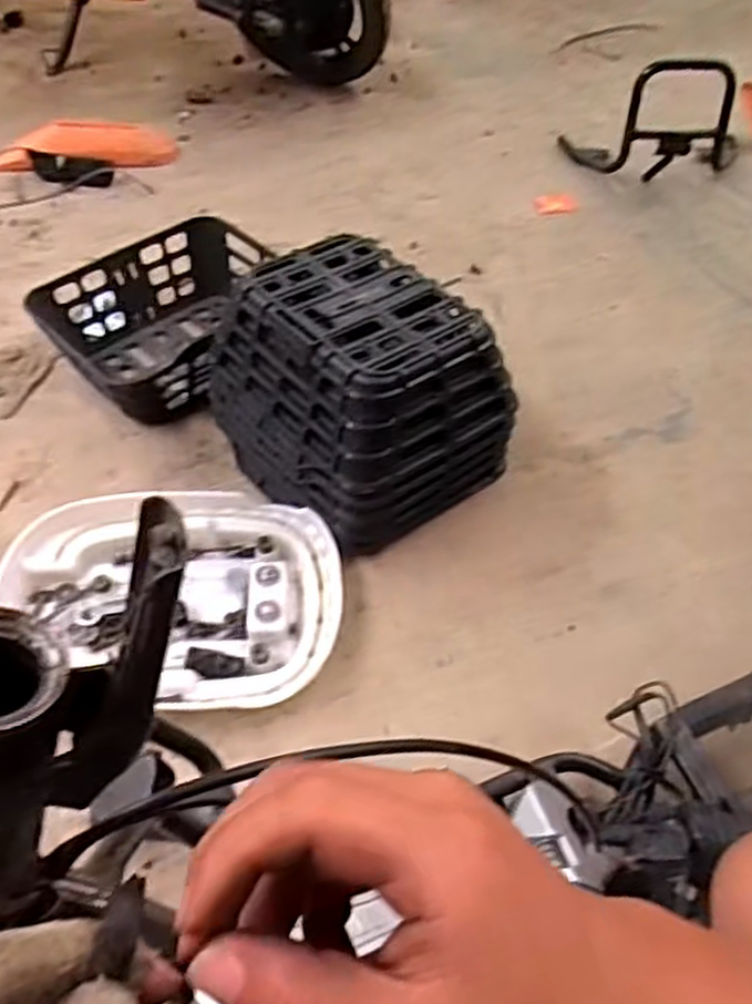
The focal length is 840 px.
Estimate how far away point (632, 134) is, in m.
1.437
